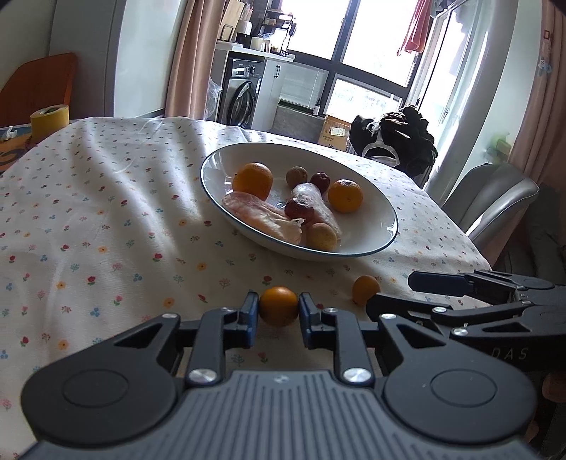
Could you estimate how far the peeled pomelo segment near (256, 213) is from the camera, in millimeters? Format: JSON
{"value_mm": 216}
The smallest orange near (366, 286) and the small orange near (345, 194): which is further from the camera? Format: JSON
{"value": "small orange"}
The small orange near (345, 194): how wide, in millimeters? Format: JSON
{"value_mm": 41}
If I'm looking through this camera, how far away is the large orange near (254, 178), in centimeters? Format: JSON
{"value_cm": 24.4}
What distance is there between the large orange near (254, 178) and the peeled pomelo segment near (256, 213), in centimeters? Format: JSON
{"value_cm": 4.6}
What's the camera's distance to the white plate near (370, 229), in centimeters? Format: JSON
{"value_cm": 26.5}
